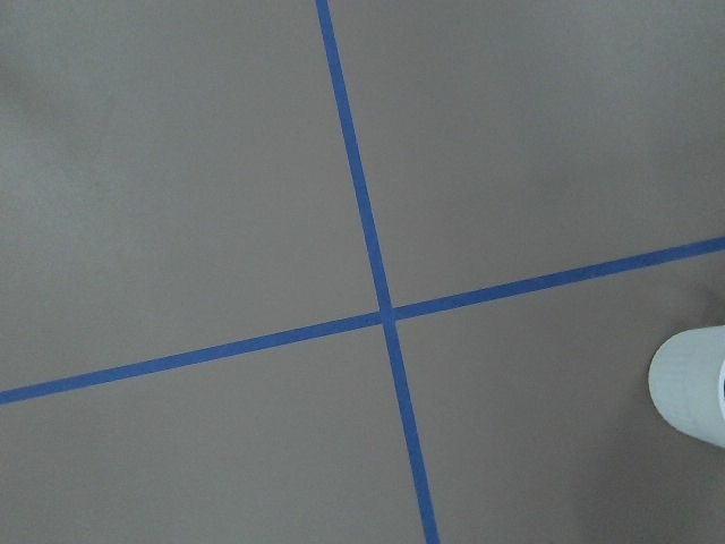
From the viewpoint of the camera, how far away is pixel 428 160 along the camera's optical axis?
1.376 ft

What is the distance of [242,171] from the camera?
430 millimetres

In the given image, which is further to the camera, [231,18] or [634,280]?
[231,18]

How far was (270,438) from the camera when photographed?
15.91 inches

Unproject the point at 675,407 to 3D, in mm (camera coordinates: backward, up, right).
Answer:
(-369, -93, 219)

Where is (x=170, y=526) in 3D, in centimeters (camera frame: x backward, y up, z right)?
(-40.2, -19.2, -14.7)

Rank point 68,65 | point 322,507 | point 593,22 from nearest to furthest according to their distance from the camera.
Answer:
point 322,507
point 593,22
point 68,65

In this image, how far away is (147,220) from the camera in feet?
1.417

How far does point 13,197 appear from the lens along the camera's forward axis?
17.46 inches

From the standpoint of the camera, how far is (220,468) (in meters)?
0.404

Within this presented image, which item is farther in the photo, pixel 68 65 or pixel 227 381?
pixel 68 65

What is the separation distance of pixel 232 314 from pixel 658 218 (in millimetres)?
337

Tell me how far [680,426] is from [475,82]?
0.301 meters

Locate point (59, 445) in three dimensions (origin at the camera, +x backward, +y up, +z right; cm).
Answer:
(-41.6, -13.5, -24.1)

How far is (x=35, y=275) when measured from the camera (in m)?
0.434

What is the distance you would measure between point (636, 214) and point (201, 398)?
14.33 inches

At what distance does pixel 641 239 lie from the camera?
0.400m

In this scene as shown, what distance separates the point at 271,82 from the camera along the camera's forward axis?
1.433 ft

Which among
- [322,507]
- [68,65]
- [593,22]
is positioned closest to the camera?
[322,507]

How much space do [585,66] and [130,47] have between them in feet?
1.237

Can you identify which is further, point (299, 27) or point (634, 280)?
point (299, 27)

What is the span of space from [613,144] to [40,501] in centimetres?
52.9

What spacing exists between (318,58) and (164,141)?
14.5cm
